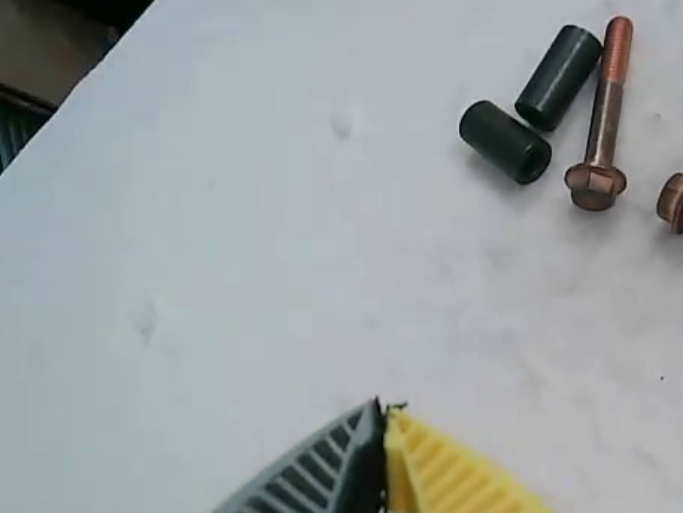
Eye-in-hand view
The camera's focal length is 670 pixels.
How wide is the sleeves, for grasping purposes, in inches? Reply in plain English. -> I'd say 0.7 inches.
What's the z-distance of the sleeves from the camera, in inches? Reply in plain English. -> Looks like 10.1 inches.
